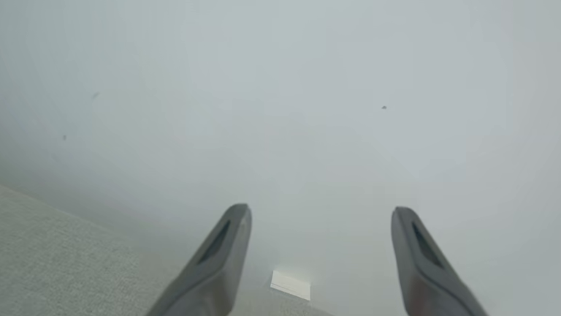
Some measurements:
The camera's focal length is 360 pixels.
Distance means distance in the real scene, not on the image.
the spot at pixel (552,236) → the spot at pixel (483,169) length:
22.2 centimetres
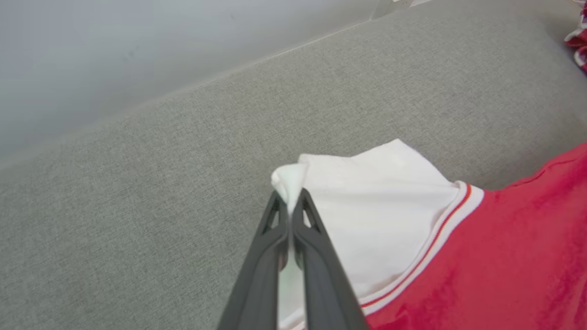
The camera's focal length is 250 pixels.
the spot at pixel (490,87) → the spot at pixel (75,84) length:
64.4 centimetres
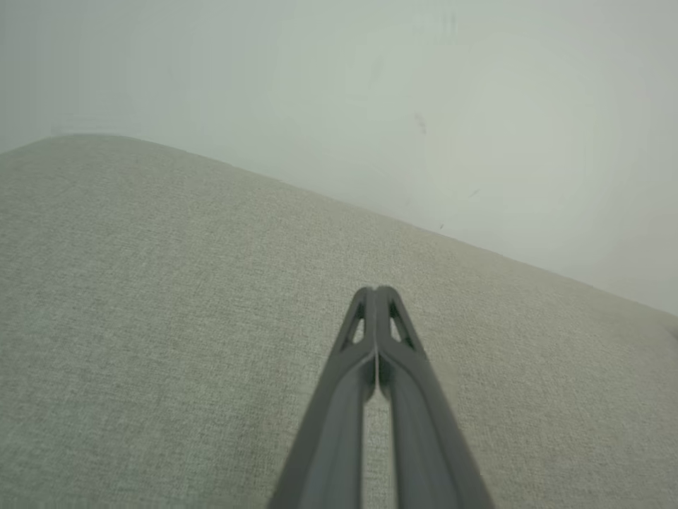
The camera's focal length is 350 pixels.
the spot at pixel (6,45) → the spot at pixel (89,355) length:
70.7 centimetres
